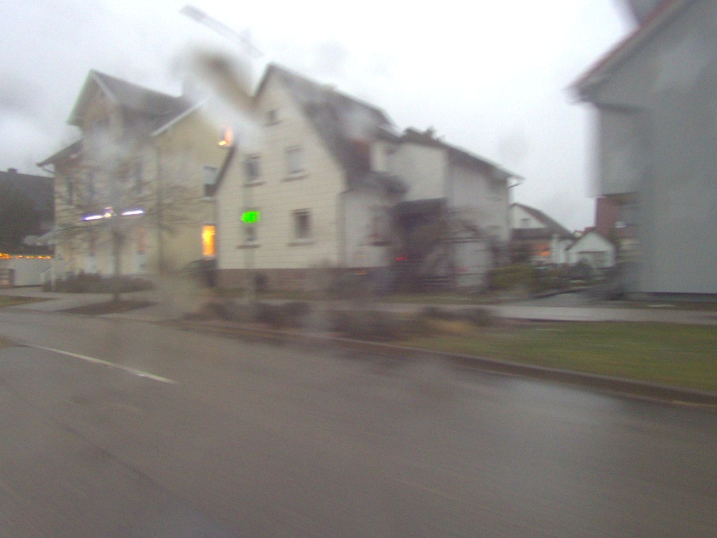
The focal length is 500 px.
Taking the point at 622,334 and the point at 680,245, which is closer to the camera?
the point at 622,334

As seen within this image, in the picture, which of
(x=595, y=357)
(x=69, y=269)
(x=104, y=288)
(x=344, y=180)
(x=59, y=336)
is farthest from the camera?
(x=69, y=269)

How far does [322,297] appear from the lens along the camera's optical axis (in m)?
19.4

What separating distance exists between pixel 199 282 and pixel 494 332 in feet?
68.0

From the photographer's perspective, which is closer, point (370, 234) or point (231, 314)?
point (231, 314)

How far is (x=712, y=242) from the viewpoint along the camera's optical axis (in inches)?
505

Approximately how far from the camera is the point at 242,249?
78.7 feet

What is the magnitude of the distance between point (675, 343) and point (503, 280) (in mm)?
9228

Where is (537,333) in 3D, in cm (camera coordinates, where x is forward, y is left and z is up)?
(987, -348, -121)

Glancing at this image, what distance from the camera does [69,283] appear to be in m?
32.9

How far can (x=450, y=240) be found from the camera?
777 inches

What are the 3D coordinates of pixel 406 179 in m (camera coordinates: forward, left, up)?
(23.56, -2.23, 4.10)

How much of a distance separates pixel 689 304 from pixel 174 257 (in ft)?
81.0

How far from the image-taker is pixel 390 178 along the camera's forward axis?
23574 mm

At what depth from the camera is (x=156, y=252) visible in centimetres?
2782

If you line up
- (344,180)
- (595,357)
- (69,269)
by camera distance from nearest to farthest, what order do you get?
(595,357)
(344,180)
(69,269)

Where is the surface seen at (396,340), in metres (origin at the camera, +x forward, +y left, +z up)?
(9.12, -0.69, -1.25)

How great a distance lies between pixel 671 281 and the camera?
43.8 ft

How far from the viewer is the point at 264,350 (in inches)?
466

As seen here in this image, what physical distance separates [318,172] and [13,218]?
31767mm

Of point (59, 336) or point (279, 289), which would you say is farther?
point (279, 289)

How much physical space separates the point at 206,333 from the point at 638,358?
948 cm

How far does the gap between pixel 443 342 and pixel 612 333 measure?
292 centimetres
